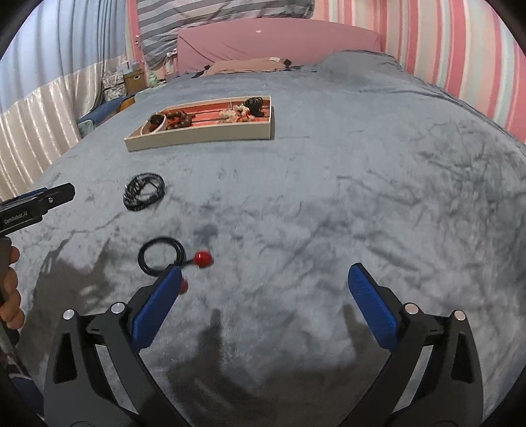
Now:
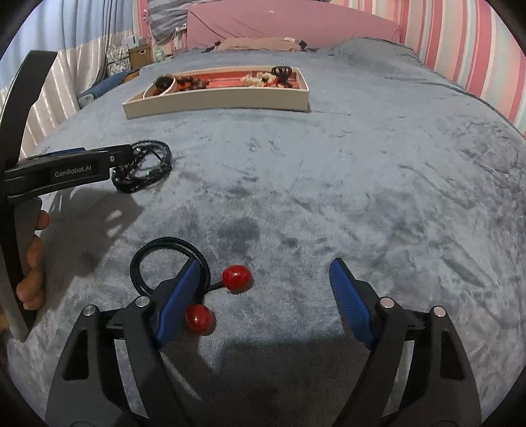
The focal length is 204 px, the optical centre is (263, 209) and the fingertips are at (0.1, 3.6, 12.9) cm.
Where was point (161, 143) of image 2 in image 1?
[156, 175]
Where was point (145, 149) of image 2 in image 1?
[145, 180]
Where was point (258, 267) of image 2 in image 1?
[215, 252]
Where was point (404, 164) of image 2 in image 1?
[343, 175]
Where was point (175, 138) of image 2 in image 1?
[166, 171]
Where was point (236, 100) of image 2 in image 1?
[213, 135]
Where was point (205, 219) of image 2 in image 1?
[185, 225]
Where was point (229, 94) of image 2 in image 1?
[208, 130]
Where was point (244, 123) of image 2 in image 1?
[217, 156]
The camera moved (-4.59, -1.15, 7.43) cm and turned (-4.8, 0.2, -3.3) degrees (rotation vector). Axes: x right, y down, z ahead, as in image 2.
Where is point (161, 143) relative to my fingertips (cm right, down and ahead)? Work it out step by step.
In image 1: (156, 175)
Lens distortion: too large to triangulate
Depth ≈ 18.8 cm
Right of the camera ≈ -10.7 cm
Down from the camera ≈ -7.0 cm
Offset = (right, down, depth) − fingertips = (-10.7, -7.0, 18.8) − (0.1, 3.6, 12.9) = (-10.8, -10.6, 5.9) cm
If I closed now, would that point be between the fingertips? no
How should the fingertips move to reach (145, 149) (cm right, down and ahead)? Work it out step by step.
In image 1: (145, 180)
Lens distortion: too large to triangulate
Depth ≈ 18.4 cm
Right of the camera ≈ -12.5 cm
Down from the camera ≈ -6.4 cm
Offset = (right, down, depth) − fingertips = (-12.5, -6.4, 18.4) − (0.1, 3.6, 12.9) = (-12.6, -10.0, 5.5) cm
If I closed now, would that point be between the fingertips? no
